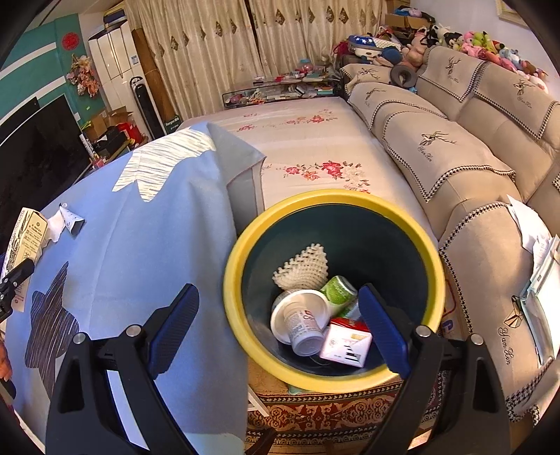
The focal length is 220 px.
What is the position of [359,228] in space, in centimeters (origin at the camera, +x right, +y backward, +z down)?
(11.2, -28.1, -0.2)

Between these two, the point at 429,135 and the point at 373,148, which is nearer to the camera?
the point at 429,135

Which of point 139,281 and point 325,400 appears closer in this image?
point 139,281

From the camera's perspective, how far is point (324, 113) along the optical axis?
5.266 ft

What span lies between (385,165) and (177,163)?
43.25 inches

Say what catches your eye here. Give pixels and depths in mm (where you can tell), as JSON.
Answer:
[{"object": "white cup", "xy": [300, 319], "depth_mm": 290}, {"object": "yellow-rimmed bin", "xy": [434, 280], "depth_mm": 175}, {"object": "green can", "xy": [337, 290], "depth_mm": 328}, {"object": "beige sofa", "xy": [472, 168]}, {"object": "floral mattress", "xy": [315, 139], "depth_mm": 1315}, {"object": "red-and-white carton", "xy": [346, 341], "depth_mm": 195}]

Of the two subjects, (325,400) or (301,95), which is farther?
(301,95)

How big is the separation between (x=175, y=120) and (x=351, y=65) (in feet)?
6.97

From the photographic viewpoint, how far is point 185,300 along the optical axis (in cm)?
9.6

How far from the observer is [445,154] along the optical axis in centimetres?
61.9

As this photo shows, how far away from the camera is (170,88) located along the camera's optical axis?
2051 millimetres

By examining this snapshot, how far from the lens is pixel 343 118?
1511 mm

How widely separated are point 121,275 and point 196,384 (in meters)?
0.14

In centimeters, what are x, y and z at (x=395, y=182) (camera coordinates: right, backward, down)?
(59.2, -95.2, -23.5)

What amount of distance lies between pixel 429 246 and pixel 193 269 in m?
0.25

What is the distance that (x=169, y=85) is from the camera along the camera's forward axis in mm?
2018

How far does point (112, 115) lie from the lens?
148.3 centimetres

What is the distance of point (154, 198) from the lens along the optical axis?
25.2 cm
